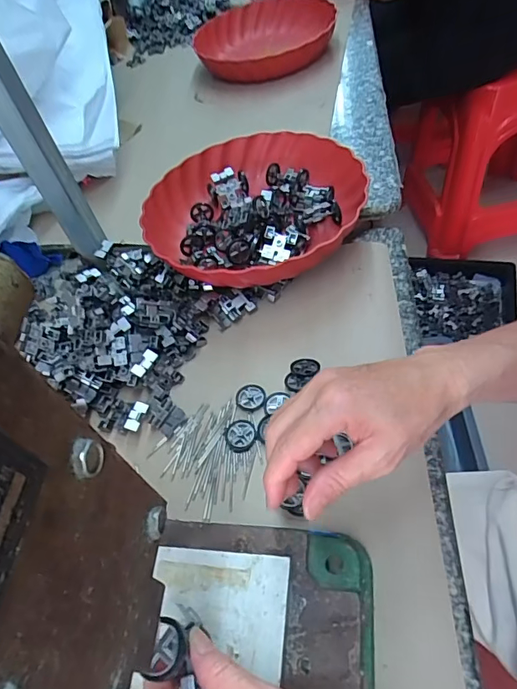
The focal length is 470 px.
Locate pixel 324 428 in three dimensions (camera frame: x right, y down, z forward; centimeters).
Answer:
(3.7, 4.8, 26.9)

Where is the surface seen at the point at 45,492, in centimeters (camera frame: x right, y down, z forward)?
(-5.3, 3.7, 11.7)

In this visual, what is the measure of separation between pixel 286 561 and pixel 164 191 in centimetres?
43.1

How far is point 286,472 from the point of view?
10.87 inches

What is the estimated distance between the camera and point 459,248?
1.355 m

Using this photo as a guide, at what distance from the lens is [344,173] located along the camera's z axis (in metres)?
0.532

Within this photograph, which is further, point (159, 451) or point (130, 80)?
point (130, 80)

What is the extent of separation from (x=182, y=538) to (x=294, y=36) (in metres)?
0.887

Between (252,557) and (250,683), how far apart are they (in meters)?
0.080

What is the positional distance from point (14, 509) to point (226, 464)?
0.308 metres

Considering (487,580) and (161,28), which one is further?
(161,28)

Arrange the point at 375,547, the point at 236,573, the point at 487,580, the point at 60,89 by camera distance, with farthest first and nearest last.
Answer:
the point at 60,89 > the point at 487,580 > the point at 375,547 > the point at 236,573

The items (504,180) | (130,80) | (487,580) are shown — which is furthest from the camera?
(504,180)

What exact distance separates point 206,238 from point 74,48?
1.129 feet

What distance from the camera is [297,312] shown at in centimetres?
48.1

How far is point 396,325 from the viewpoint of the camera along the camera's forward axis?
46.7 centimetres

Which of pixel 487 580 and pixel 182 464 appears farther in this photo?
pixel 487 580

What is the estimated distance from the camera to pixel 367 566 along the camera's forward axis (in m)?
0.331

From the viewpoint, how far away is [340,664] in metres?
0.276

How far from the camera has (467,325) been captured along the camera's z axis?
3.906 ft

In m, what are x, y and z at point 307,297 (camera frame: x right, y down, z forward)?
(0.051, -0.049, 0.489)

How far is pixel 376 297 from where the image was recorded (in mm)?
482

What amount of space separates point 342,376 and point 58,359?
0.305 metres
